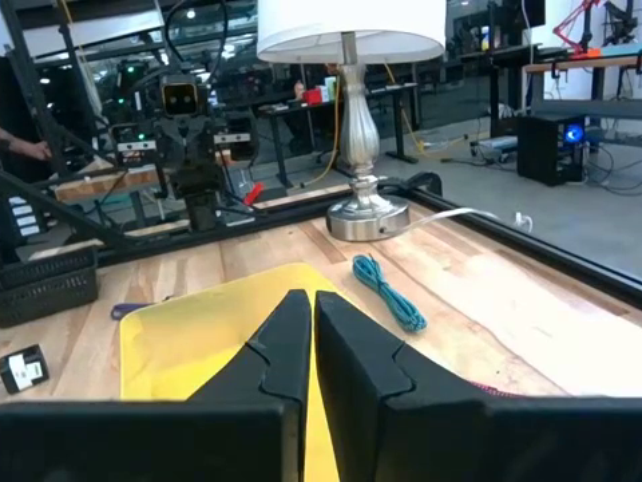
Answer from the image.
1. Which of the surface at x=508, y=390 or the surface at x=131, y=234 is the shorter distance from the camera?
the surface at x=508, y=390
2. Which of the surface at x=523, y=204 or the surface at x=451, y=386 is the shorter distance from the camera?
the surface at x=451, y=386
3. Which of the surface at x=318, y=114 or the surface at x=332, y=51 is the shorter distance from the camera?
the surface at x=332, y=51
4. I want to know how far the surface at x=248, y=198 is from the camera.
roughly 804 millimeters
